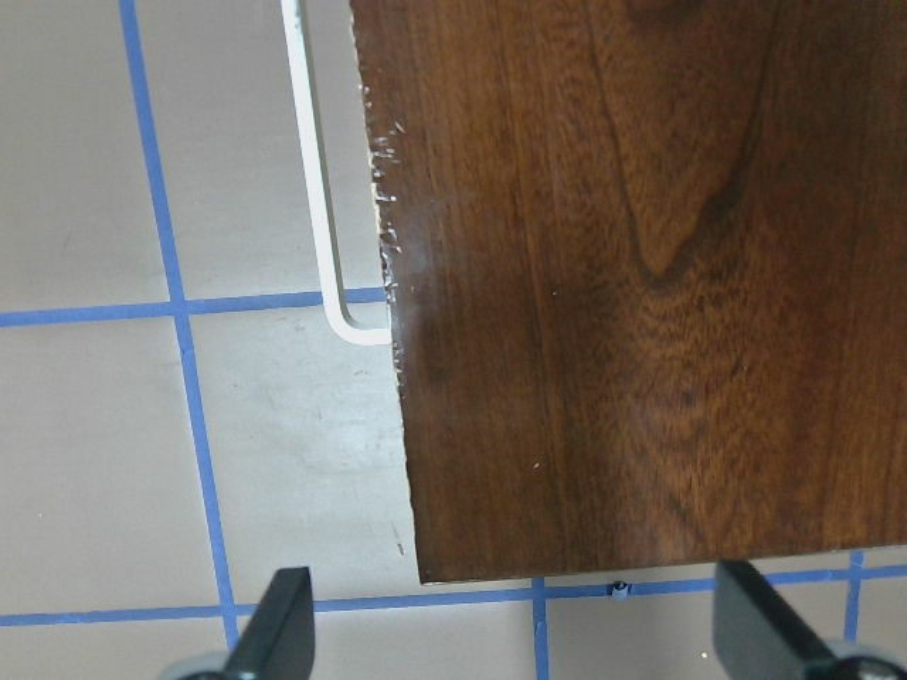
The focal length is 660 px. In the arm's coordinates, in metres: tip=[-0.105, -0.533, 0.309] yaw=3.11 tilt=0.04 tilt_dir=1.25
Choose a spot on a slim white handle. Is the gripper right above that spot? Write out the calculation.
Slim white handle: pixel (342, 322)
Spot straight below the gripper: (493, 450)
Gap right in the image: about -0.067 m
Gap up in the image: about 0.045 m
Image right, in the arm's axes = (cos(yaw), sin(yaw)) = (cos(3.11), sin(3.11)) = (-1.000, 0.032)
Image up, in the arm's axes = (-sin(yaw), cos(yaw)) = (-0.032, -1.000)
Move = gap right * image right + gap up * image up = -0.067 * (-1.000, 0.032) + 0.045 * (-0.032, -1.000) = (0.066, -0.047) m
Target = tip + move = (-0.105, -0.533) + (0.066, -0.047) = (-0.039, -0.580) m
Length of the move = sqrt(0.066^2 + (-0.047)^2) = 0.081 m
Lined up (within 0.02 m)? 0.081 >= 0.02, so no
